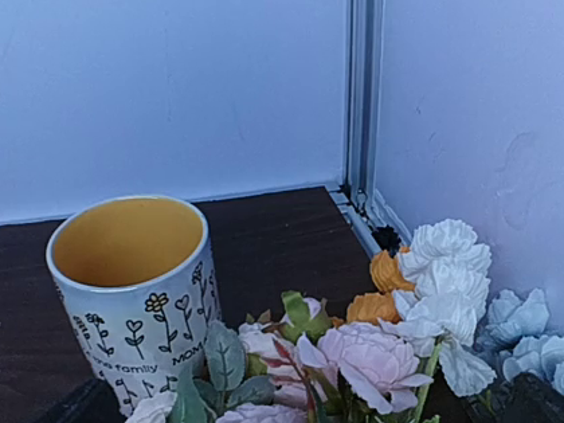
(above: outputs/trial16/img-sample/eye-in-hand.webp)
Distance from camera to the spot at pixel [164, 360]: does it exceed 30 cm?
nope
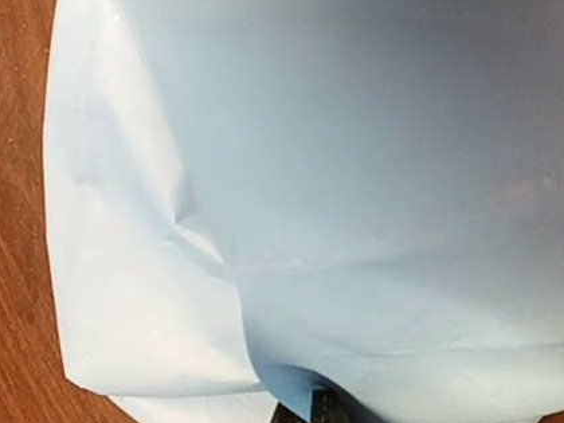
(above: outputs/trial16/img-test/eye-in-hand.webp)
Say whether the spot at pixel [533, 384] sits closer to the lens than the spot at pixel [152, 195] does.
yep
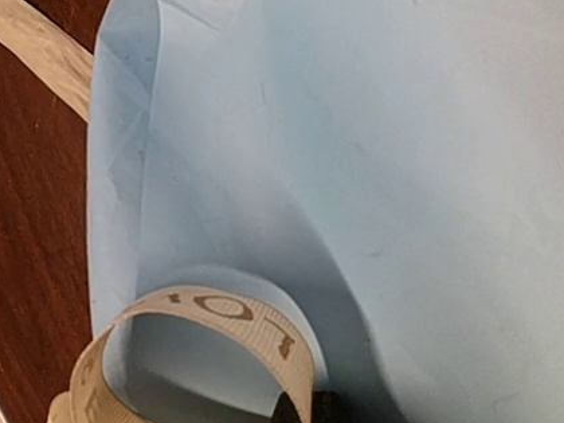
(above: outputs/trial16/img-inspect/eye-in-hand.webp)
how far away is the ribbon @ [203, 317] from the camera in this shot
Close to 10.2 cm.
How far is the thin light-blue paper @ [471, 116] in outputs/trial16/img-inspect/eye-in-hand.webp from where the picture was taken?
It's about 8.5 cm away.
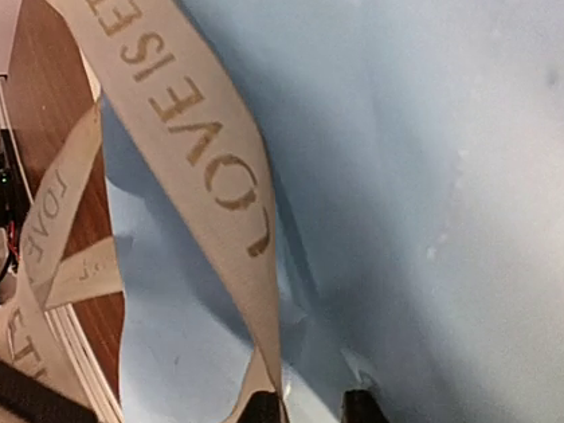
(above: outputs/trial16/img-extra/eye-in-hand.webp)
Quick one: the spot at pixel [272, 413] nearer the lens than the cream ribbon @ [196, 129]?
yep
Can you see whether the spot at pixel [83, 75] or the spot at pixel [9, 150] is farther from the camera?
The farther one is the spot at pixel [9, 150].
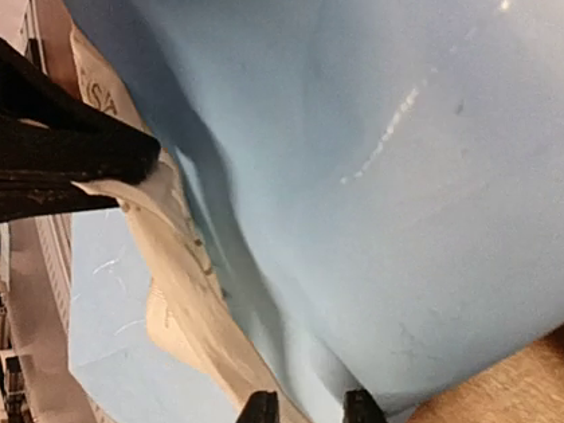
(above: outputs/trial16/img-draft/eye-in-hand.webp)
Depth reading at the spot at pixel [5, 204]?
I'd estimate 9.5 cm.
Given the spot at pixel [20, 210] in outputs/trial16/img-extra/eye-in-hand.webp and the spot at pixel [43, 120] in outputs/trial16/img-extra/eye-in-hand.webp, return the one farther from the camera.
It would be the spot at pixel [20, 210] in outputs/trial16/img-extra/eye-in-hand.webp.
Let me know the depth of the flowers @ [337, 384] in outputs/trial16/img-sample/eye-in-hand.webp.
18.9 cm.
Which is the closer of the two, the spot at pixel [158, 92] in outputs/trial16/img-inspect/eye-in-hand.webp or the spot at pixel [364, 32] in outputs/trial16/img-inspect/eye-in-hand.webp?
The spot at pixel [364, 32] in outputs/trial16/img-inspect/eye-in-hand.webp is closer.
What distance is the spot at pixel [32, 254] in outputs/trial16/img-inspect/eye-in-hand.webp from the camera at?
Roughly 17.8 cm from the viewpoint.
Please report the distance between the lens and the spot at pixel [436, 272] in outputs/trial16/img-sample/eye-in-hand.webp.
That's 23.6 cm.
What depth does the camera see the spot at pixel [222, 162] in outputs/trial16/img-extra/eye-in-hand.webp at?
Somewhere near 11.1 cm.
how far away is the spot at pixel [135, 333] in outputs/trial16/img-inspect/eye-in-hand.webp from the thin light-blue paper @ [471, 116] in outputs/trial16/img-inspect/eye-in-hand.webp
Close to 9.4 cm.
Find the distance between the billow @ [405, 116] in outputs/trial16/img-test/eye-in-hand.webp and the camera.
Depth: 9.3 cm.
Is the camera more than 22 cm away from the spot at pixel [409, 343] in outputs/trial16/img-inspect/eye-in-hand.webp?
nope
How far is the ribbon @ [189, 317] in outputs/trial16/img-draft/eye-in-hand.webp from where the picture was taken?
I'd say 11.1 cm.
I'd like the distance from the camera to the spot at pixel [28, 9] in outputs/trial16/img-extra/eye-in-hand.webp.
That's 41.7 cm.
